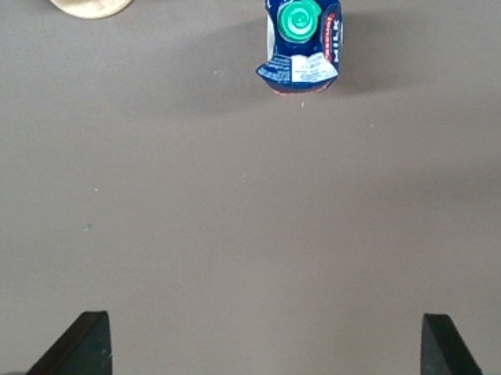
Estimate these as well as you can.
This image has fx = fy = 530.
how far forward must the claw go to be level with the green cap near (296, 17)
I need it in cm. 26.6 cm from the fingertips.
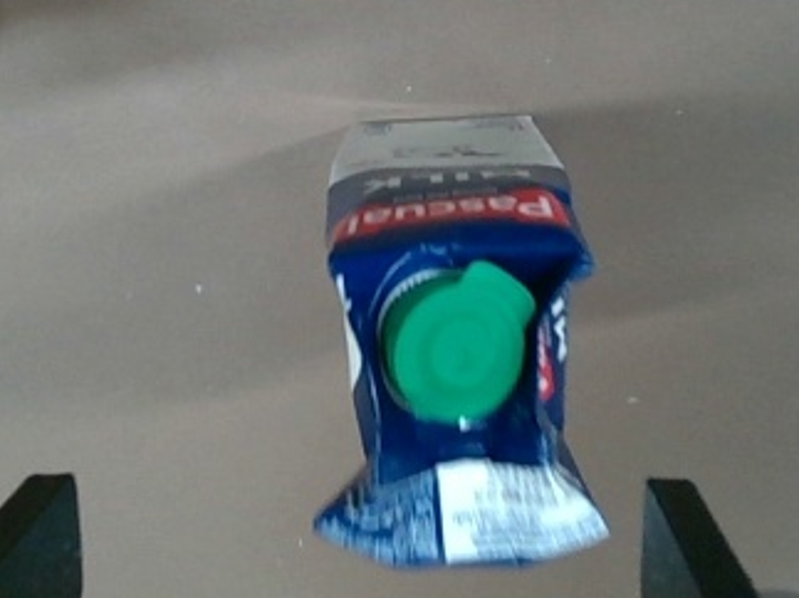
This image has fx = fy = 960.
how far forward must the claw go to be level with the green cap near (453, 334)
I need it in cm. 4.2 cm from the fingertips.
